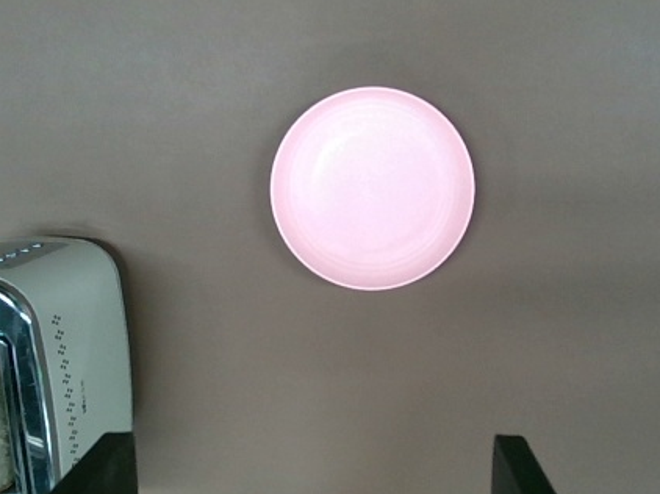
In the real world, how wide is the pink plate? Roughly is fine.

20 centimetres

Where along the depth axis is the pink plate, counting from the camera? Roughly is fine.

61 centimetres

